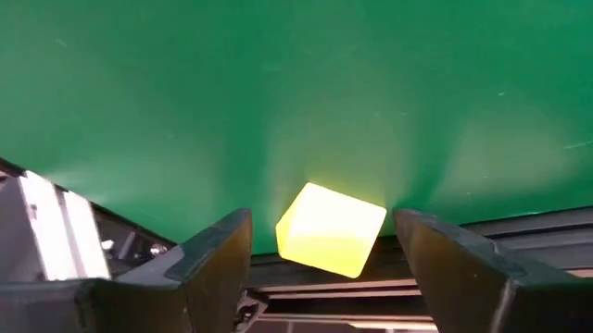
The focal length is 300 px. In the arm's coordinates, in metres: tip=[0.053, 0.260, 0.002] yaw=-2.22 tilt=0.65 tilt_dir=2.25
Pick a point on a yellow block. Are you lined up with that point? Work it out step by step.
Yellow block: pixel (331, 229)
Spot straight below the gripper: (332, 219)
Gap right in the image ~ 0.000 m
Gap up in the image ~ 0.005 m (measured in the arm's xy plane; from this camera angle, the point appears below the landing spot)
Image right, in the arm's axes = (cos(yaw), sin(yaw)) = (cos(-2.22), sin(-2.22)) = (-0.605, -0.797)
Image up, in the arm's axes = (-sin(yaw), cos(yaw)) = (0.797, -0.605)
Move = gap right * image right + gap up * image up = 0.000 * (-0.605, -0.797) + 0.005 * (0.797, -0.605) = (0.004, -0.003) m
Target = tip + move = (0.053, 0.260) + (0.004, -0.003) = (0.057, 0.257) m
Distance to move = sqrt(0.004**2 + (-0.003)**2) = 0.005 m
Lined up (within 0.02 m)? 0.005 < 0.02, so yes
